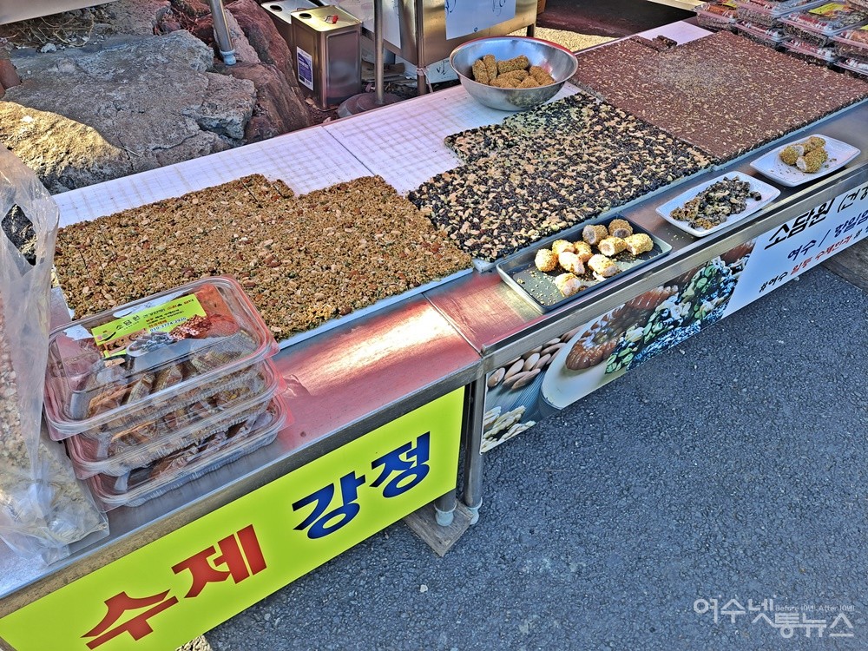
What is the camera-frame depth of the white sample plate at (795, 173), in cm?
140.9
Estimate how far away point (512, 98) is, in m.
1.531
